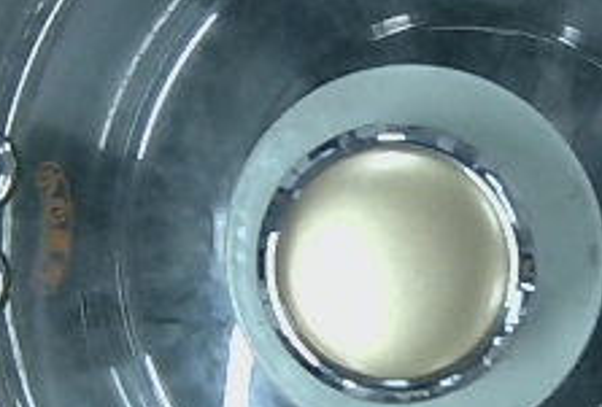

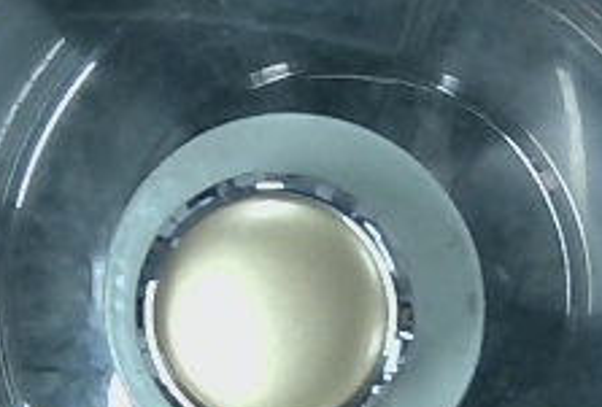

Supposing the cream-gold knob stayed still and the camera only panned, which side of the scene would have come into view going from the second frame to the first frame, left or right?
left
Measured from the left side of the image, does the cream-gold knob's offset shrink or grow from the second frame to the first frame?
grow
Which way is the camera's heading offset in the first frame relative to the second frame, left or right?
left
